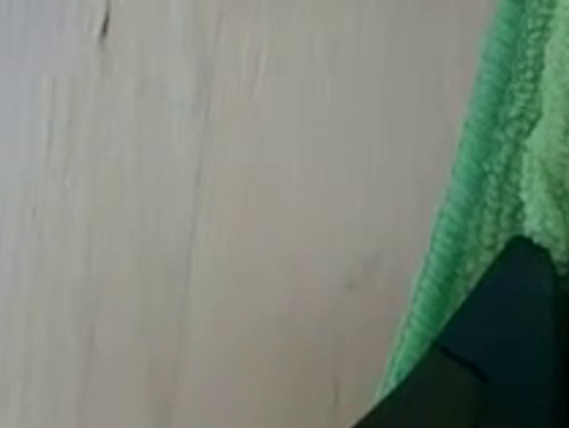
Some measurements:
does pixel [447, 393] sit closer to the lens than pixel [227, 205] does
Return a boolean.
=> True
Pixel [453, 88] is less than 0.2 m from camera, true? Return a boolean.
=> True
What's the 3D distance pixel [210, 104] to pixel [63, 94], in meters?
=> 0.023 m
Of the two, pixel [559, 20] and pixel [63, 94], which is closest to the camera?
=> Pixel [559, 20]
